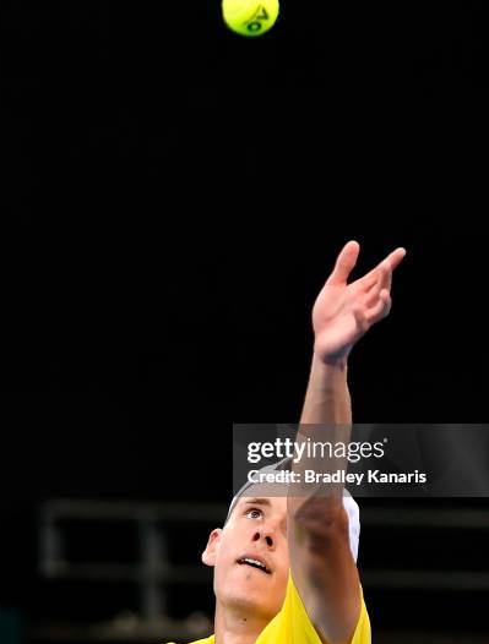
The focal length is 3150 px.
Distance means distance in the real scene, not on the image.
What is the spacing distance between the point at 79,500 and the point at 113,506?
679 mm

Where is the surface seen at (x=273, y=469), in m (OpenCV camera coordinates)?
(0.10, 0.50, 10.72)

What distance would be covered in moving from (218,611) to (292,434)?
5.38 m

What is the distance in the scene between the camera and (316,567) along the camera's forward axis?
28.4ft

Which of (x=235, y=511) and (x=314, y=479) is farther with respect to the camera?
(x=235, y=511)

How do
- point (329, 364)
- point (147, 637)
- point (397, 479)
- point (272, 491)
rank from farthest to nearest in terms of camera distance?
point (147, 637), point (397, 479), point (272, 491), point (329, 364)

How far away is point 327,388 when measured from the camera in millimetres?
8413

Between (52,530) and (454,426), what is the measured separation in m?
2.97

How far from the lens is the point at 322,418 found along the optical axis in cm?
845

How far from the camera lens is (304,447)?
8.49m

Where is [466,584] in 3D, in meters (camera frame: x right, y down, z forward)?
(1.43, 1.70, 20.32)

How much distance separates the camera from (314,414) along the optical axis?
8.47 metres

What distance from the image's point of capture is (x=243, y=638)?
10.2m

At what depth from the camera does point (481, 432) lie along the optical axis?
676 inches

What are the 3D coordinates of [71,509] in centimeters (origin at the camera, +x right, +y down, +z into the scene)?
(-113, 123, 2055)

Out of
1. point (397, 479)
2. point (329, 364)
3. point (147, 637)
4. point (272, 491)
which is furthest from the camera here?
point (147, 637)

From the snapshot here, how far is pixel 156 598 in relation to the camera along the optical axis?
66.7 feet

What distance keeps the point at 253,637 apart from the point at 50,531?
34.4 ft

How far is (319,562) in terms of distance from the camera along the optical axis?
8.64m

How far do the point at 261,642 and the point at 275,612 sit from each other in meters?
0.71

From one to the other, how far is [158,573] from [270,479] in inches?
387

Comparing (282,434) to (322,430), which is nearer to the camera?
(322,430)

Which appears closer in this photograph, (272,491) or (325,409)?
(325,409)
